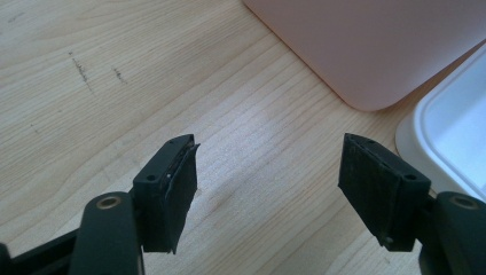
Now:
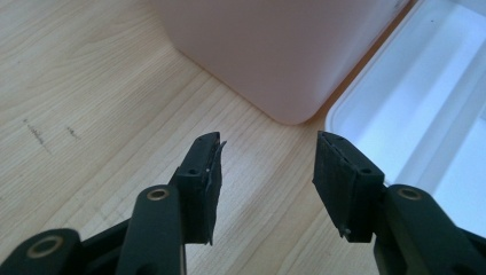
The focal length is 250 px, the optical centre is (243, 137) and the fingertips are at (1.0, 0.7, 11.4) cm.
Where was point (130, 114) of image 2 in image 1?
[183, 66]
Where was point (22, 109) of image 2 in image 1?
[68, 40]
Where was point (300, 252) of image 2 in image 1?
[356, 253]
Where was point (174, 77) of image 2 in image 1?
[238, 35]
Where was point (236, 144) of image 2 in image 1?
[298, 121]
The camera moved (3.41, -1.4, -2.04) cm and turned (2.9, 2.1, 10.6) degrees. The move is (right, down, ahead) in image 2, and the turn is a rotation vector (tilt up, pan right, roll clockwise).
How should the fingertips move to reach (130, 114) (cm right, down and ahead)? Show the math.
In image 1: (183, 66)
Lens distortion: small
With the camera's turn undone = (183, 66) rotated by (-2.9, -2.1, -10.6) degrees = (163, 92)
Disparity in x = 163 - 130 = 33 px
Pixels from centre = 163 - 243 = -80 px
Depth = (focal length * move right - pixels from centre * move ahead) / disparity = (250 * 3.41 - (-80) * (-2.04)) / 33 = (852.5 - 163.2) / 33 = 689.3 / 33 = 20.9 cm
Right of the camera = (x - centre x) * depth / focal length = (130 - 243) * 20.9 / 250 = -9.4 cm
Down from the camera = (y - centre y) * depth / focal length = (114 - 137) * 20.9 / 250 = -1.9 cm
Offset = (right, down, depth) - fingertips = (-9.4, -1.9, 20.9) - (1.0, 0.7, 11.4) = (-10.4, -2.6, 9.5) cm
If I closed now, would that point be between the fingertips? no
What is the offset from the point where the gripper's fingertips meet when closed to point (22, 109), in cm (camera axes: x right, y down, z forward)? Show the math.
In image 1: (68, 40)
Lens distortion: small
With the camera's turn undone = (68, 40) rotated by (-2.9, -2.1, -10.6) degrees = (43, 87)
Disparity in y = 87 - 109 = -22 px
Pixels from centre = 87 - 137 = -50 px
Depth = (focal length * move down - pixels from centre * move ahead) / disparity = (250 * (-1.4) - (-50) * (-2.04)) / (-22) = (-350 - 102) / (-22) = -452 / (-22) = 20.5 cm
Right of the camera ≈ -18.4 cm
Down from the camera ≈ -2.3 cm
Offset = (right, down, depth) - fingertips = (-18.4, -2.3, 20.5) - (1.0, 0.7, 11.4) = (-19.4, -3.0, 9.1) cm
If I closed now, would that point be between the fingertips? no
